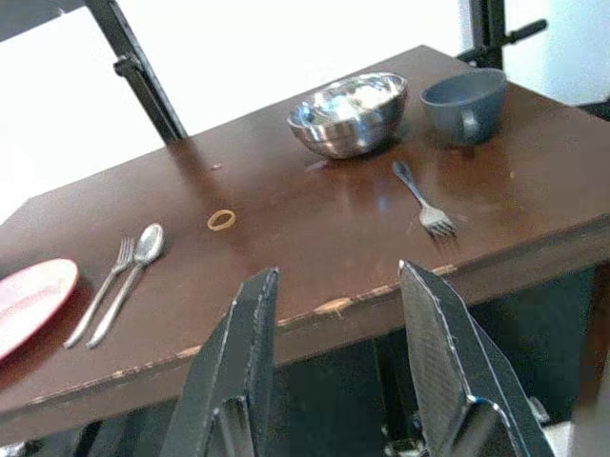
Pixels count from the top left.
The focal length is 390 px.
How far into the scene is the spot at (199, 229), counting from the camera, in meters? Roughly 0.528 m from the viewpoint.
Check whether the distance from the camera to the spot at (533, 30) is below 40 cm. no
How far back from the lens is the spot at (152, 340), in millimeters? I'd estimate 377 mm.
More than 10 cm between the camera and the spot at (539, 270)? yes
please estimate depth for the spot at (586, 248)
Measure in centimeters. It's roughly 32.0 cm from the lens.
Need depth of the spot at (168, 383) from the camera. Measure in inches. I'd say 14.1 in.
